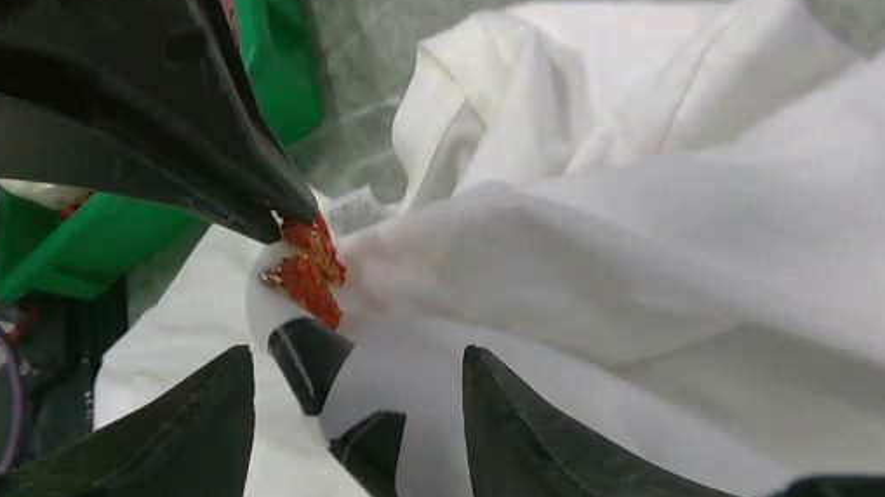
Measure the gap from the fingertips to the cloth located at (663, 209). 10.8 cm
